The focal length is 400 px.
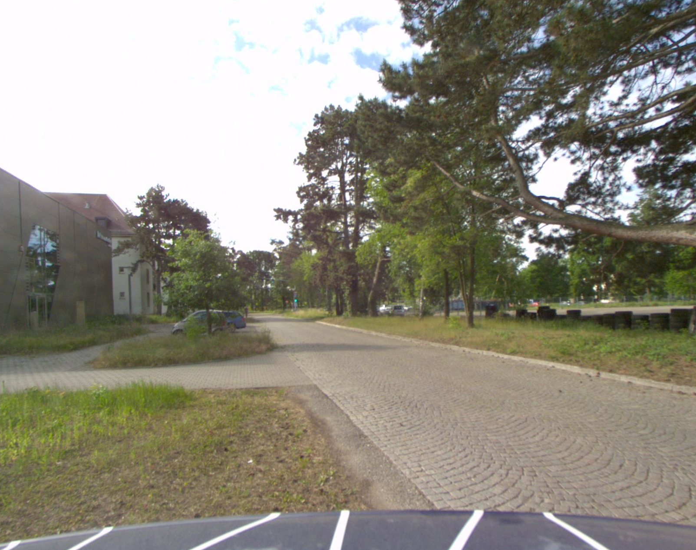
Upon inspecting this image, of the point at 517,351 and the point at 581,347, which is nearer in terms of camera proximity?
the point at 581,347

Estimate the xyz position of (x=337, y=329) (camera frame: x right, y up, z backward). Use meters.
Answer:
(-0.75, -3.89, -27.22)

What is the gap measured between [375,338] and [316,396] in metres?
12.6

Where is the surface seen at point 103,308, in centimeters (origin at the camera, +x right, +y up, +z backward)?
(-2456, -350, -3942)

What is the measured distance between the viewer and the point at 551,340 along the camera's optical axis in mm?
13190

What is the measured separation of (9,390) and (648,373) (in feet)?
43.1

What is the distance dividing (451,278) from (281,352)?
1198 cm

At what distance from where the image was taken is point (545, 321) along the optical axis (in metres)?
19.1

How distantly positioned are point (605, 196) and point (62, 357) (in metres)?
19.9

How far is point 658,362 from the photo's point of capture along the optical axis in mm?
8111

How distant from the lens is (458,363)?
10.7 meters

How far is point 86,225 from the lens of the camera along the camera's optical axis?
120 ft

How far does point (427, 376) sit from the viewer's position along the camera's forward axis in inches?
345

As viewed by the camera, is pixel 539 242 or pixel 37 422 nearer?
pixel 37 422

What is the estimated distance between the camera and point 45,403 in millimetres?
6236

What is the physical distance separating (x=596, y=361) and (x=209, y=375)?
30.6 ft

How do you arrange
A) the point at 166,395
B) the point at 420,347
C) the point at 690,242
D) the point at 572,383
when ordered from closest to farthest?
the point at 166,395 < the point at 572,383 < the point at 690,242 < the point at 420,347

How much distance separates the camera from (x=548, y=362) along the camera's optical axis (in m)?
9.82

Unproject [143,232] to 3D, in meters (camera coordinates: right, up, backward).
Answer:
(-26.97, 5.43, -52.60)

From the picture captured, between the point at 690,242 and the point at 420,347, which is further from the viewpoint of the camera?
the point at 420,347

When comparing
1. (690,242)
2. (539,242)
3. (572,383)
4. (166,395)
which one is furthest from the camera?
(539,242)

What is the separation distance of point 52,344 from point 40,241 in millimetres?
18058

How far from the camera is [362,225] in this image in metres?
41.5
